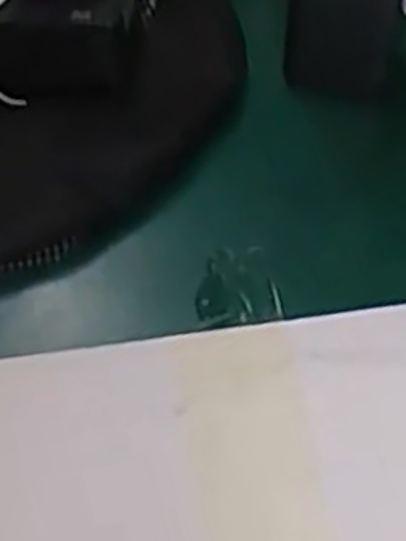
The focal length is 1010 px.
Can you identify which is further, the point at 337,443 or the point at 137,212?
the point at 137,212

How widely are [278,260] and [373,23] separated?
138mm

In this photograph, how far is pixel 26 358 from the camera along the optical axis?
1.296 feet

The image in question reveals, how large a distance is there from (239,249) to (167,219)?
3.5cm

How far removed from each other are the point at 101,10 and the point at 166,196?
104 millimetres

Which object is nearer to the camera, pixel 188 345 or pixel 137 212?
pixel 188 345

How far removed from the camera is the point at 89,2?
0.497 meters

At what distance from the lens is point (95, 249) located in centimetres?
43.9

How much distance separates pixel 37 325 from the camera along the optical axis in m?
0.406

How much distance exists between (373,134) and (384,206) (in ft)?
0.123

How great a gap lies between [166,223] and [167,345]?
0.065 metres

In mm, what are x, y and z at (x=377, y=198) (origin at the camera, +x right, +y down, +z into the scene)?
(86, -36, 493)

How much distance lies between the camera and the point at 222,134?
0.492 metres

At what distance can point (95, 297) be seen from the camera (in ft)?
1.368

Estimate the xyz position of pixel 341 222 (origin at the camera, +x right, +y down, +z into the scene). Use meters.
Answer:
(0.065, -0.023, 0.473)

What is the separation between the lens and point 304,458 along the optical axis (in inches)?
14.58

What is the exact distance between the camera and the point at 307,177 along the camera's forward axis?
48.4 centimetres

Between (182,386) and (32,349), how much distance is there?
0.060 m

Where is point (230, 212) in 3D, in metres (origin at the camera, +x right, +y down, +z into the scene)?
(0.012, -0.026, 0.453)

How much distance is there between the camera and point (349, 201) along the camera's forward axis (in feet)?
1.578
